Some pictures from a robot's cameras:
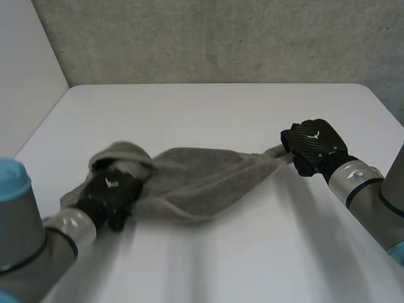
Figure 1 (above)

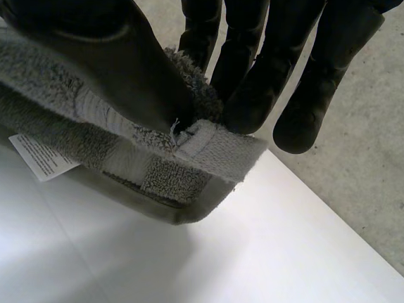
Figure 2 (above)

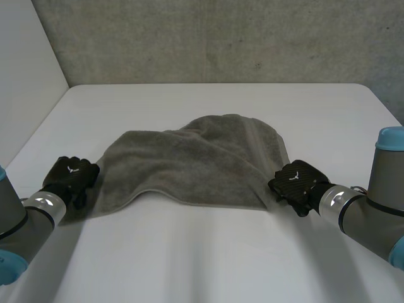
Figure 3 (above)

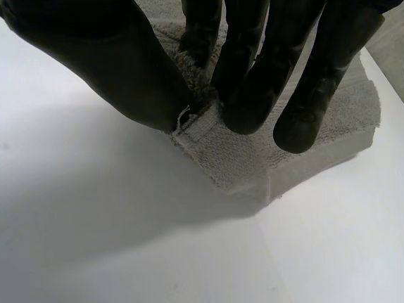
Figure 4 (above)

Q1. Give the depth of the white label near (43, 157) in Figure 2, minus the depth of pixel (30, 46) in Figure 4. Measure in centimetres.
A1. 8 centimetres

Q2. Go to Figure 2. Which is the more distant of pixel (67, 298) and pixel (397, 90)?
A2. Pixel (397, 90)

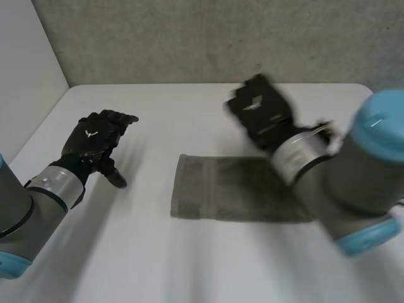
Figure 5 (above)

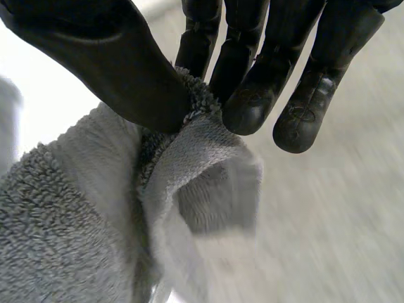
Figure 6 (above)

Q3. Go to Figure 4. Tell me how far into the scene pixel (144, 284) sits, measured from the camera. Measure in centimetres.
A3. 12 centimetres

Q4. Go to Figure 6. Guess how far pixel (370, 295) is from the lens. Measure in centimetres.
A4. 51 centimetres

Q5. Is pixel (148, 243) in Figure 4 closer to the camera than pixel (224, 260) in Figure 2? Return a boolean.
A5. True

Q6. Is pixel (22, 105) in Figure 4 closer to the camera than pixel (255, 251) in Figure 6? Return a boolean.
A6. True

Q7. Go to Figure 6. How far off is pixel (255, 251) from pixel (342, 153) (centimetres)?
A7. 29 centimetres

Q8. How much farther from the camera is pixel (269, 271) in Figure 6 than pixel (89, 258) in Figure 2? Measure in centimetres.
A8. 40 centimetres

